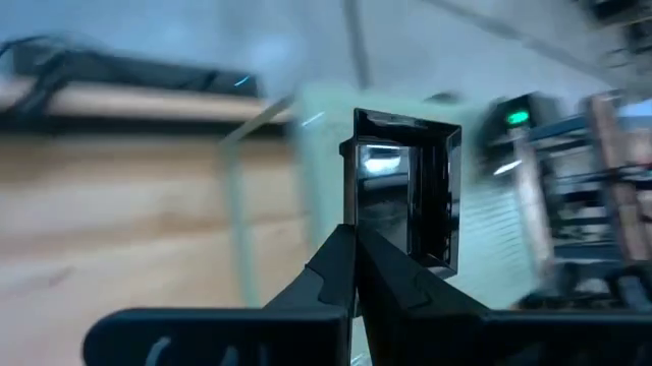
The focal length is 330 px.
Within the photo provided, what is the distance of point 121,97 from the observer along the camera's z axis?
0.935 feet

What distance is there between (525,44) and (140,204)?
312.9 centimetres

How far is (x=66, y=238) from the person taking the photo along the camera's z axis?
255 mm

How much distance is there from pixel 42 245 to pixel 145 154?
103 millimetres

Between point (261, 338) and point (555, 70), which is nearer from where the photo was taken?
point (261, 338)

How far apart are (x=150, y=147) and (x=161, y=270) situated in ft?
0.37

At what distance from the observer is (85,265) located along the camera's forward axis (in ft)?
0.85

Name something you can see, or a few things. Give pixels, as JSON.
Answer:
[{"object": "square plate", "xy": [405, 190]}]

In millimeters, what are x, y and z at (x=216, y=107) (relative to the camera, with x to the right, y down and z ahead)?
(-113, -79, 331)

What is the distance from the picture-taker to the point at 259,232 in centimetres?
35.2

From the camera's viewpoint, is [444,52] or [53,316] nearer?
[53,316]

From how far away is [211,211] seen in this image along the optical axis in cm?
32.6

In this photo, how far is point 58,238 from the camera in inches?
9.92

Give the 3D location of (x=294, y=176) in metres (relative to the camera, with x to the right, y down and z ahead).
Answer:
(-0.039, -0.011, 0.389)

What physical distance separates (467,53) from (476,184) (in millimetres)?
2037

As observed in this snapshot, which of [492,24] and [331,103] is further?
[492,24]

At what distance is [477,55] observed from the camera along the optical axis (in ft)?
7.02

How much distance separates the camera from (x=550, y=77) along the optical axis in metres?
2.82
